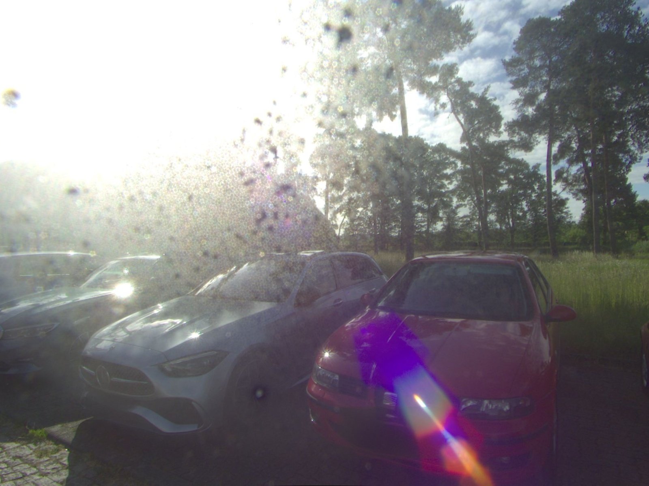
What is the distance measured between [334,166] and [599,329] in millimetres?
8798

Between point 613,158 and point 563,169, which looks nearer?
point 613,158

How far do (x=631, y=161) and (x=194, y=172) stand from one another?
44558 mm

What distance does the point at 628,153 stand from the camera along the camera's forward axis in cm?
4015

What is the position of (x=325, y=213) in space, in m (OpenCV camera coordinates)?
(0.03, -3.74, 52.48)

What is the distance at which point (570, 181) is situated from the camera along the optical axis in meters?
47.0

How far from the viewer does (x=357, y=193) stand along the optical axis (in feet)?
194

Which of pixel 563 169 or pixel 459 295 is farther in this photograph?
pixel 563 169

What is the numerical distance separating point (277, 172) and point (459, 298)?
26.7 feet

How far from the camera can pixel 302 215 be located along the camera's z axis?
15825 millimetres

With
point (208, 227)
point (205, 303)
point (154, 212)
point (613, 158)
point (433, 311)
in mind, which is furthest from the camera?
point (613, 158)

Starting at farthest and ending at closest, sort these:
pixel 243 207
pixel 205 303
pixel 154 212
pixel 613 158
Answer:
pixel 613 158 > pixel 154 212 > pixel 243 207 > pixel 205 303

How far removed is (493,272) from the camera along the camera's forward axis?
12.3 feet

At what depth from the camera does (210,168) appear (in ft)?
84.9

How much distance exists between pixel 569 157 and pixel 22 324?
173 ft

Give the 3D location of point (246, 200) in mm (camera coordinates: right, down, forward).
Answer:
(-2145, -1135, 10957)

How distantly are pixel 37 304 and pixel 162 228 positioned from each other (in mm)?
64239

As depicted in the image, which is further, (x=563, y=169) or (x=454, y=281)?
(x=563, y=169)

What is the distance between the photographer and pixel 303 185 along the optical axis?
48.2 feet

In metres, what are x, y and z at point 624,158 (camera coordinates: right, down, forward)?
(30.08, -8.11, 40.57)

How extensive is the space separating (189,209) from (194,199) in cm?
271

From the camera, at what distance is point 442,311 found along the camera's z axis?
4.52 metres

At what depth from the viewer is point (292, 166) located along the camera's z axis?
1260 centimetres
